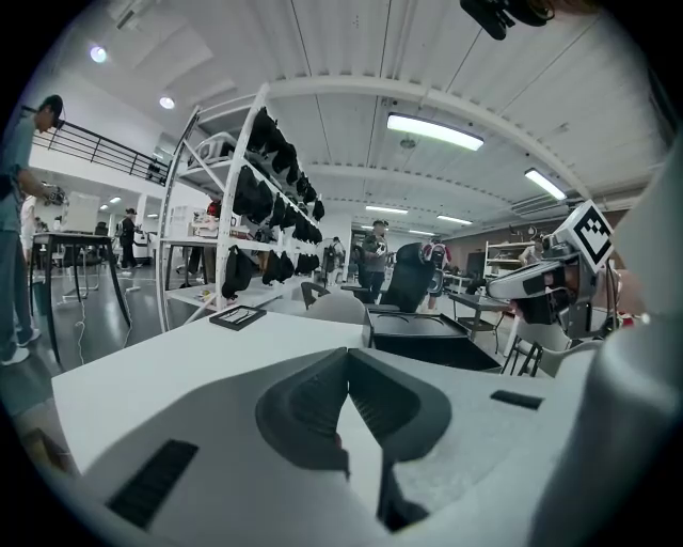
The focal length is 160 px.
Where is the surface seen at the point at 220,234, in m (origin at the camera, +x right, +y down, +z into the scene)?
(-0.558, -0.159, 0.620)

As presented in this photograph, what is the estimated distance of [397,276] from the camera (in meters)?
1.27

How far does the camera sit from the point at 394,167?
109.56 inches

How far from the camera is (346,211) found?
4.38 m

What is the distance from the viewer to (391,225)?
14.708 ft

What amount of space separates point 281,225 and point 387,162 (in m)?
2.61

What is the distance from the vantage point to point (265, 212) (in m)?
0.86

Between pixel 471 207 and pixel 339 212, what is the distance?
374.3 cm

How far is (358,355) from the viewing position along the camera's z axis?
0.10 m

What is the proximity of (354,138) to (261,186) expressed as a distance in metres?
2.14

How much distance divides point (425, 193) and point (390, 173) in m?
1.27

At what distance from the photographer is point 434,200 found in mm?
3770

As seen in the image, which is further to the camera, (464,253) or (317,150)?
(464,253)

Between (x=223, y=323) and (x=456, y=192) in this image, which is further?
(x=456, y=192)

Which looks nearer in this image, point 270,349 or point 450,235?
point 270,349

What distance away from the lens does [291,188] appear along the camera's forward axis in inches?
56.69

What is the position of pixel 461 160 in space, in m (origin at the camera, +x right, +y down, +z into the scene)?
(2.050, -1.894, 2.110)

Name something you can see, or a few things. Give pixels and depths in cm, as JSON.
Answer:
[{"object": "box", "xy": [427, 345], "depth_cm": 31.0}]
